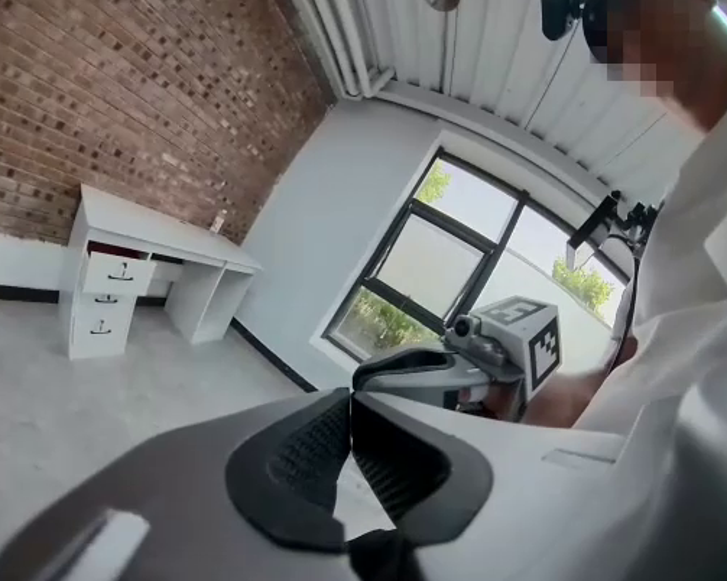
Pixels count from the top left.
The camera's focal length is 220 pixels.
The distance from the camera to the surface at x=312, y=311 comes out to 6 ft.
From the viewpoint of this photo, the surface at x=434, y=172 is 7 ft away.
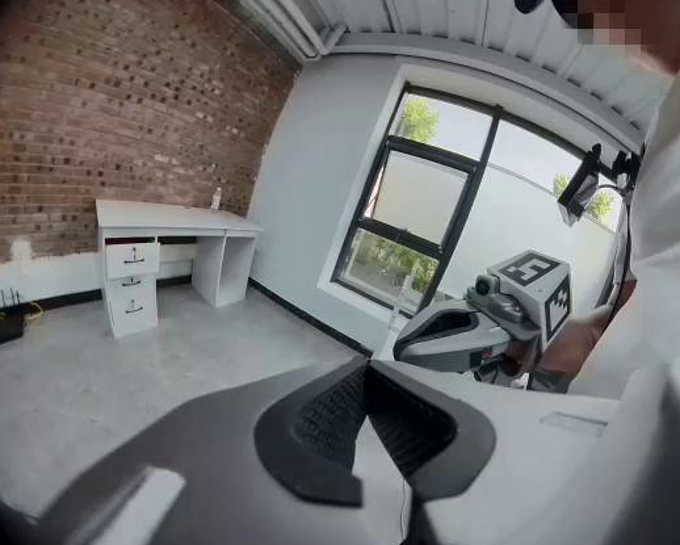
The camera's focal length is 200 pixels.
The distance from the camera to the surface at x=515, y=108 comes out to 3 ft.
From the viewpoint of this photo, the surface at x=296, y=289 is 7 ft away.
